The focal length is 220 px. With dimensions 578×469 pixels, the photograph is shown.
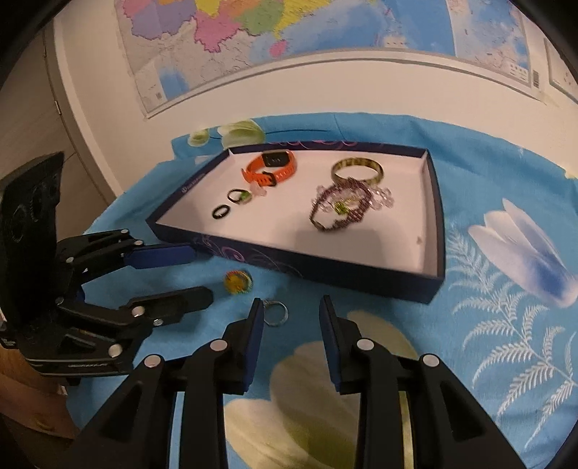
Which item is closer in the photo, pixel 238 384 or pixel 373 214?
pixel 238 384

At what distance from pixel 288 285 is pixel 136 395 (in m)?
0.128

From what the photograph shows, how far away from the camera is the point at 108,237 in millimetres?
140

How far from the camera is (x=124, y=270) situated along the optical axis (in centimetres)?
22.0

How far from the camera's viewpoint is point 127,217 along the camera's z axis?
318 mm

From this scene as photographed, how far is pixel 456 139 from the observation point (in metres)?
0.224

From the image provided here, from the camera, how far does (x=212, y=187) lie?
0.299 metres

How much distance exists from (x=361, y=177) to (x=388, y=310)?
0.163m

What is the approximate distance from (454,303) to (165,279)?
9.93 inches

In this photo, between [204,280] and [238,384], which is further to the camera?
[204,280]

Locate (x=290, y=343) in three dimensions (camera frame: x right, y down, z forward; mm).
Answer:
(0, 60, 134)

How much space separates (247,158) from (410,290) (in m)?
0.301

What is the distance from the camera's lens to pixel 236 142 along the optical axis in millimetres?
421

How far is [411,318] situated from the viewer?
12.3 centimetres

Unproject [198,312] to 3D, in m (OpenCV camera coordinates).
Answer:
(-0.074, 0.051, 0.163)

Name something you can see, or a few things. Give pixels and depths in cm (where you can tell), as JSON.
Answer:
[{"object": "green-stone ring", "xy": [240, 195]}, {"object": "orange watch", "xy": [271, 167]}, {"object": "yellow-brown bangle", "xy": [357, 171]}, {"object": "small yellow charm", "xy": [237, 281], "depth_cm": 16.8}, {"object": "silver key ring", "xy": [275, 313]}, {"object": "wooden cabinet", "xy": [36, 118]}]

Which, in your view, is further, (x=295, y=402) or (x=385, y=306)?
(x=385, y=306)

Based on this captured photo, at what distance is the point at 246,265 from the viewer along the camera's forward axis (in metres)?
0.185
